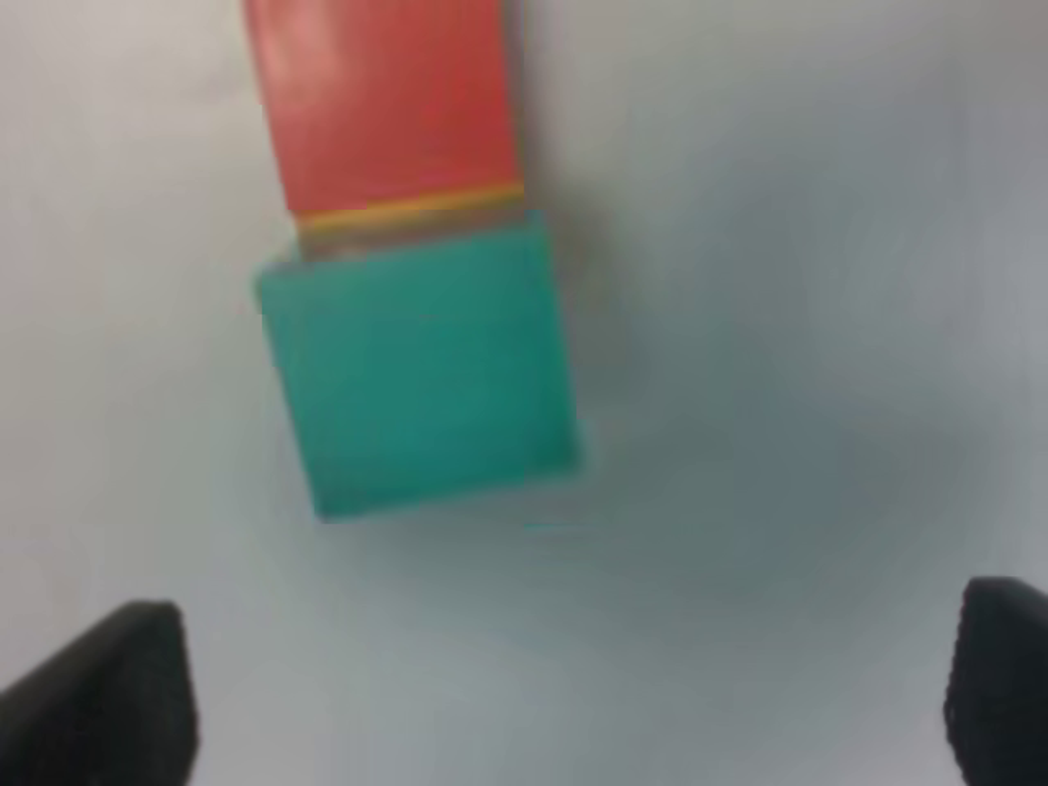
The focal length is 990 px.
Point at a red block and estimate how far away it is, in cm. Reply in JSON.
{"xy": [383, 90], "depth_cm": 16.6}
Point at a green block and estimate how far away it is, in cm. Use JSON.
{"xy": [420, 359], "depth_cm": 14.5}
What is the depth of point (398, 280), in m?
0.14
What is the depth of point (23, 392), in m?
0.21
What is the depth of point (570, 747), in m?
0.26
